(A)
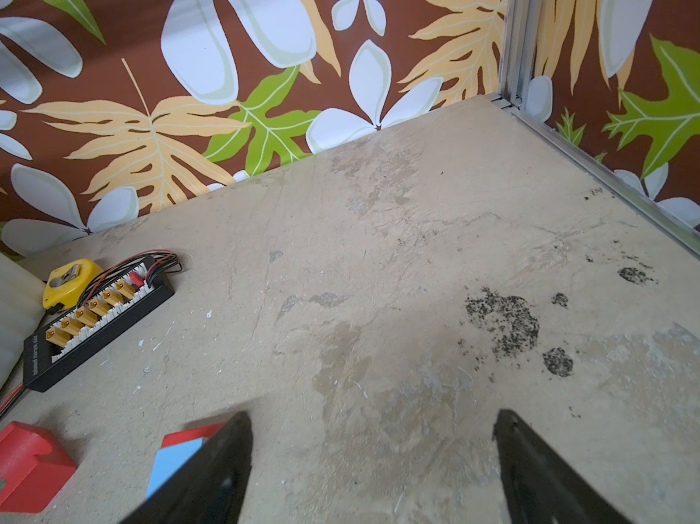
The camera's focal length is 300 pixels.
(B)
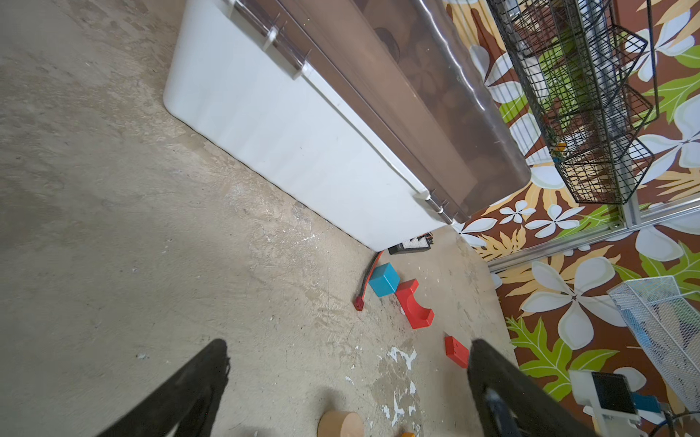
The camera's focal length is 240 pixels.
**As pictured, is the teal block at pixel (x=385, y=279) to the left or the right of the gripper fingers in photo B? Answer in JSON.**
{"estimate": "right"}

